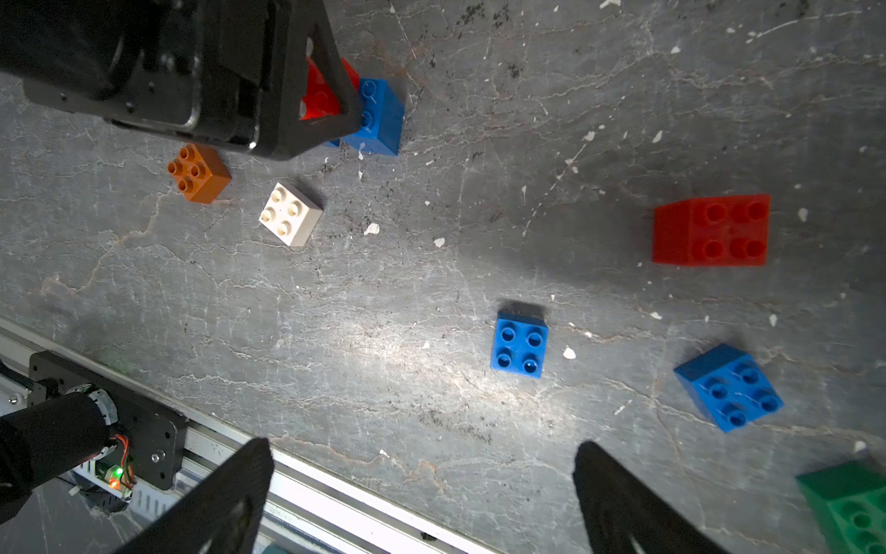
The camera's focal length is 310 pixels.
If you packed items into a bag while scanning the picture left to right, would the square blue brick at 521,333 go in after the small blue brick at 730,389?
no
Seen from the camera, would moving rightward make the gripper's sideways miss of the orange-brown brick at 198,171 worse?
yes
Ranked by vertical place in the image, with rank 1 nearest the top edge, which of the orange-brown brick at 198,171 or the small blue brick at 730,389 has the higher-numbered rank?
the small blue brick
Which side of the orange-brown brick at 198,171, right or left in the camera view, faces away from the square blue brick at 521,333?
left
